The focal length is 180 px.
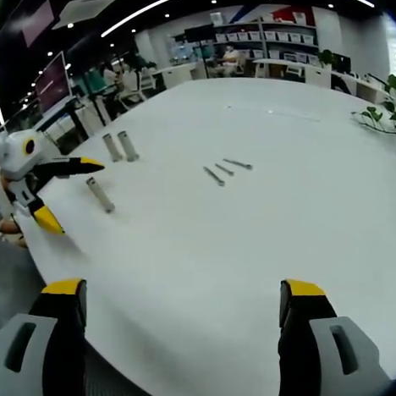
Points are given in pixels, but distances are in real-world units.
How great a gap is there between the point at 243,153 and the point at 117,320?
11.70 inches

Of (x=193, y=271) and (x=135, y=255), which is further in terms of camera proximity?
(x=135, y=255)

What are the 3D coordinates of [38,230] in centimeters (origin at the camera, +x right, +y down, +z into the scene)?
(-32.0, 6.5, 25.2)

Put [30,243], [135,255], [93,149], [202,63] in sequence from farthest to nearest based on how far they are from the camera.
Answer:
1. [202,63]
2. [93,149]
3. [30,243]
4. [135,255]

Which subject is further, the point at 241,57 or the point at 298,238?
the point at 241,57

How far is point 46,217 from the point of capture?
0.163 metres

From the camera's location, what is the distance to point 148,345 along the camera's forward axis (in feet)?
0.383

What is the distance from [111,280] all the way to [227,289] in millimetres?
125

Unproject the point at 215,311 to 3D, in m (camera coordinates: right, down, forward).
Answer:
(0.018, 0.099, 0.136)

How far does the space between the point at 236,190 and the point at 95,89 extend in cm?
197.0

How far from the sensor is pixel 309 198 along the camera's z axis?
203 mm

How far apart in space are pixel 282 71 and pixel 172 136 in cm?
489.8

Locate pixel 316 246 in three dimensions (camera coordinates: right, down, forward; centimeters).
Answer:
(12.8, 5.0, 15.7)

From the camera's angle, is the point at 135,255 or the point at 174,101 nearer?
the point at 135,255

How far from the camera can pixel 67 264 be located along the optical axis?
0.622 feet

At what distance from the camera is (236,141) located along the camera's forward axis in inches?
12.75

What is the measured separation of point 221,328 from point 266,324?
39 millimetres

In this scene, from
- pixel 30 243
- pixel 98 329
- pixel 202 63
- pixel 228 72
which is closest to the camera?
pixel 98 329

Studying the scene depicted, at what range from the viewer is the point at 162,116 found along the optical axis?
52.1 centimetres

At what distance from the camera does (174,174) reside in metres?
0.286

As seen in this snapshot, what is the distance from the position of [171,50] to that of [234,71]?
6.640ft

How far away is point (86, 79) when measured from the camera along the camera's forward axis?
50.77 inches

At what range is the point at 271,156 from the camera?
274mm
